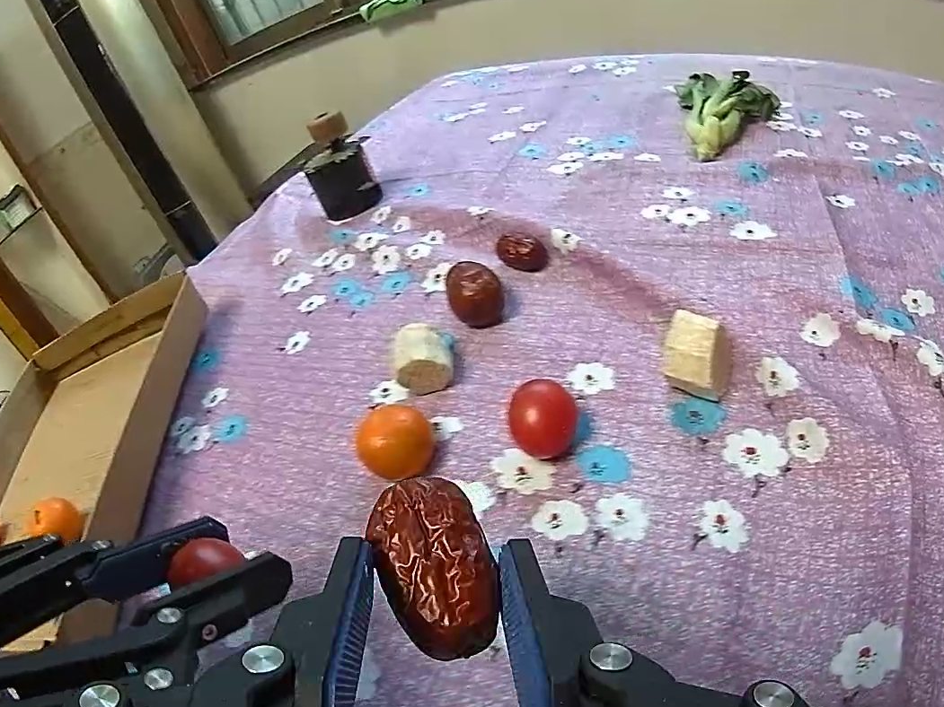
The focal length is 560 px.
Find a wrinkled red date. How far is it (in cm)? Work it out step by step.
Position in the image: (424, 532)
Opposite edges: (384, 589), (488, 547)
Size in pixels = sqrt((488 - 384)^2 + (589 - 547)^2) = 112 px
Physical size ≈ 2.5 cm
Distance = focal length * physical size / size in pixels = 560 * 2.5 / 112 = 12.5 cm
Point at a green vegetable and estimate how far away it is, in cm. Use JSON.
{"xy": [719, 107], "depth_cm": 34.6}
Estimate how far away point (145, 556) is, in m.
0.169
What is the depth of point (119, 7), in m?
1.298
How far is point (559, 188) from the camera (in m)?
0.374
